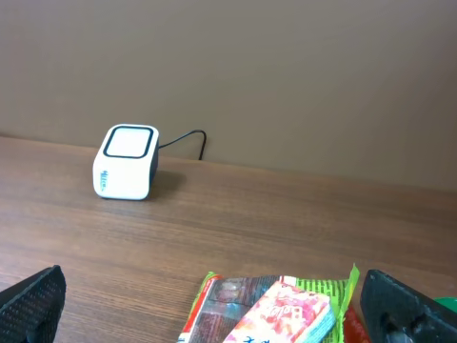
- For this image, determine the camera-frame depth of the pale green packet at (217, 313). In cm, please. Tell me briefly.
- 26.8 cm, roughly.
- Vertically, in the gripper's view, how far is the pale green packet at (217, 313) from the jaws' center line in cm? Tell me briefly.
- Just 15.4 cm down.
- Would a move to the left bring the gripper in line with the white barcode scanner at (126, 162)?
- yes
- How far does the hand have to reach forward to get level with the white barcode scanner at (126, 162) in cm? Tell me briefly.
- Approx. 36.7 cm.
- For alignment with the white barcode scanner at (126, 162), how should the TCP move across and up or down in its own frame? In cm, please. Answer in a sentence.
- Shift 13.7 cm to the left and 11.6 cm down.
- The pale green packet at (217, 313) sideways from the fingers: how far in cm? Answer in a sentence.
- My estimate is 0.3 cm to the right.
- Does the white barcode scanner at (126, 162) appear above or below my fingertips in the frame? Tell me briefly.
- The white barcode scanner at (126, 162) appears above the fingertips in the frame.
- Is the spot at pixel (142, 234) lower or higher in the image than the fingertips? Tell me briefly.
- The spot at pixel (142, 234) is higher in the image.
